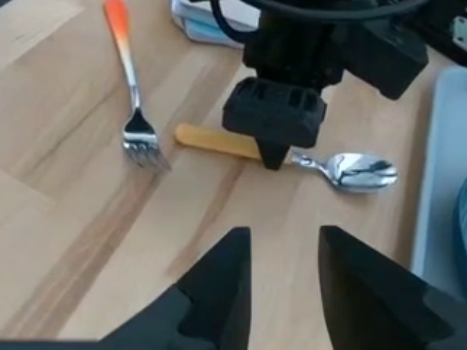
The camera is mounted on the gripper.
- table nearby pixel: x=48, y=112
